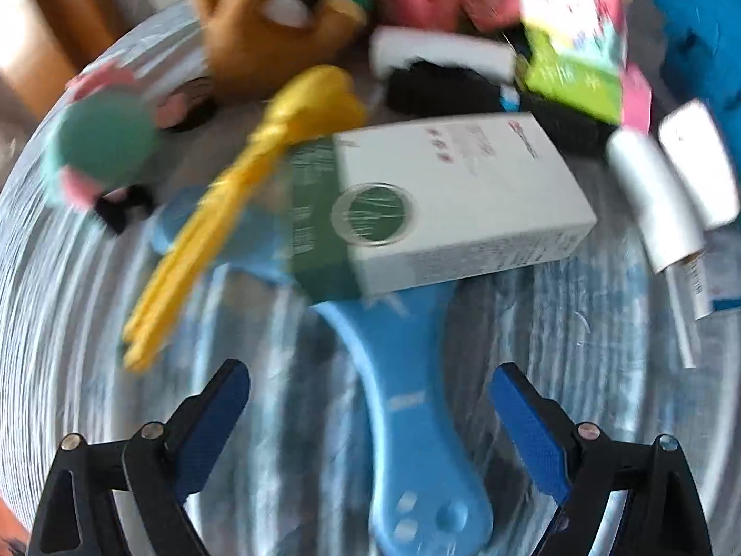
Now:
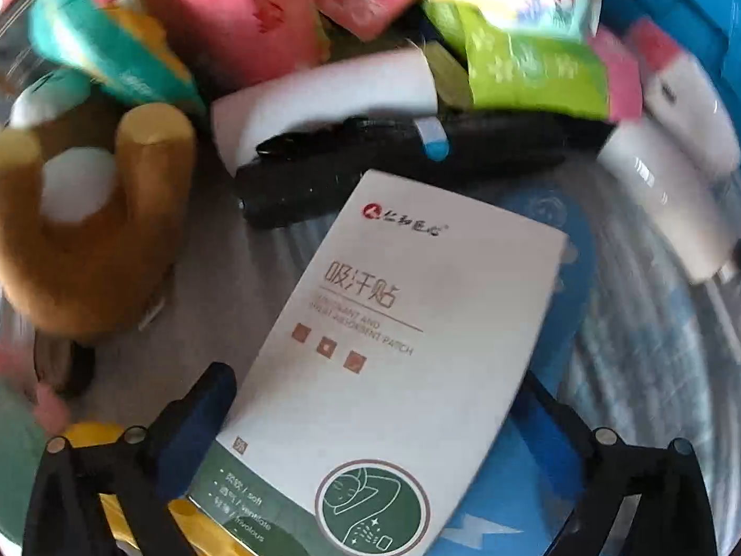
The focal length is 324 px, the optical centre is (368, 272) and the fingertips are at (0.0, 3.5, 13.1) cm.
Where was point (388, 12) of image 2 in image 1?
[501, 21]
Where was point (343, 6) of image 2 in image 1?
[474, 5]
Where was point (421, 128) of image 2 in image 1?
[504, 89]
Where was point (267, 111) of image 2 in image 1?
[414, 44]
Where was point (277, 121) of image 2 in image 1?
[418, 52]
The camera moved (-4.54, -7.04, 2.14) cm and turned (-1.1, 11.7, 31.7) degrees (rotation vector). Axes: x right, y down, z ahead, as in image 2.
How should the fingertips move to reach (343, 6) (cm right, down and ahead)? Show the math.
Match in image 1: (474, 5)
Lens distortion: too large to triangulate
Estimated depth ≈ 15.7 cm
Right of the camera ≈ -1.6 cm
Down from the camera ≈ -17.2 cm
Offset = (right, down, depth) − fingertips = (-1.6, -17.2, 15.7) − (0.0, 3.5, 13.1) = (-1.6, -20.7, 2.6) cm
Between the fingers? no
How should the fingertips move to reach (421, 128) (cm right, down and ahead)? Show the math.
Match in image 1: (504, 89)
Lens distortion: noticeable, but triangulation still works here
With the camera's turn undone = (504, 89) rotated by (1.1, -11.7, -31.7) degrees = (323, 61)
Shift in x = 323 − 421 = -98 px
Pixels from centre = 323 − 368 = -45 px
Depth = (focal length × move right − pixels from centre × move ahead) / shift = (324 × (-4.54) − (-45) × 2.14) / (-98) = (-1470.96 − (-96.3)) / (-98) = -1374.66 / (-98) = 14.0 cm
Right of the camera ≈ 2.5 cm
Down from the camera ≈ -6.8 cm
Offset = (right, down, depth) − fingertips = (2.5, -6.8, 14.0) − (0.0, 3.5, 13.1) = (2.5, -10.3, 0.9) cm
Between the fingers? no
